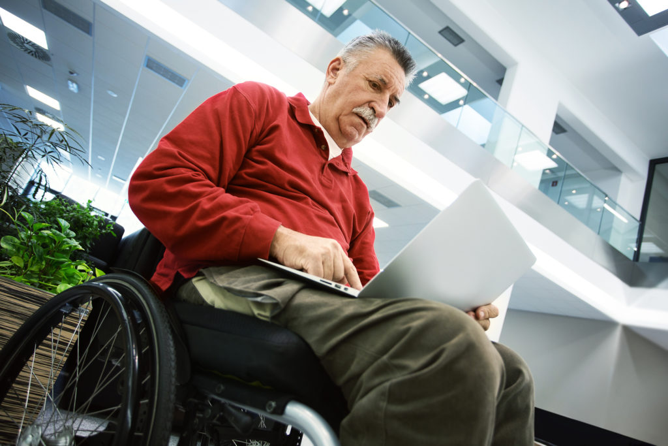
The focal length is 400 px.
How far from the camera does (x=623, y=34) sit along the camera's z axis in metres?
6.23

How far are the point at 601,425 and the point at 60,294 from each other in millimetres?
8688

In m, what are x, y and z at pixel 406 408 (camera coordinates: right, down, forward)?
(0.08, 0.21, 0.46)

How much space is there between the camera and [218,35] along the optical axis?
12.3 feet

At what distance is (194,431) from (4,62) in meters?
7.51

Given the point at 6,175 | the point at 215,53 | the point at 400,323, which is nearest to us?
the point at 400,323

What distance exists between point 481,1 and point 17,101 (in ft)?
27.4

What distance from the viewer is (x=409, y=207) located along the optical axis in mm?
5734

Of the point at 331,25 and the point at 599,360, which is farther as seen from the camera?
the point at 599,360

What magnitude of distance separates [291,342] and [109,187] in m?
15.7

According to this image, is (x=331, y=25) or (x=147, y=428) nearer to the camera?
(x=147, y=428)

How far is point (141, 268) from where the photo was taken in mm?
1221

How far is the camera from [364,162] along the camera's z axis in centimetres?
473

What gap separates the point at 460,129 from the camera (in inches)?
202

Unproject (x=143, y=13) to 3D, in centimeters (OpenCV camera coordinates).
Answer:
(-173, -191, 365)

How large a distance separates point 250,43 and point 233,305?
12.2 ft

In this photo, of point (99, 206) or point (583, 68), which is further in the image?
point (99, 206)

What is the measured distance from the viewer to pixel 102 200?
16.5 meters

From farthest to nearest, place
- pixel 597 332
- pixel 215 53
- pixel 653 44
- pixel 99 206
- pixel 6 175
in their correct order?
pixel 99 206, pixel 597 332, pixel 653 44, pixel 215 53, pixel 6 175

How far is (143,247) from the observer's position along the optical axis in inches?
49.9

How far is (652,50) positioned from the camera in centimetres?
638

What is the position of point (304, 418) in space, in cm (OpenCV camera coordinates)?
(-4, 26, 53)

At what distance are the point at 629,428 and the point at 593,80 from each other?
6109mm
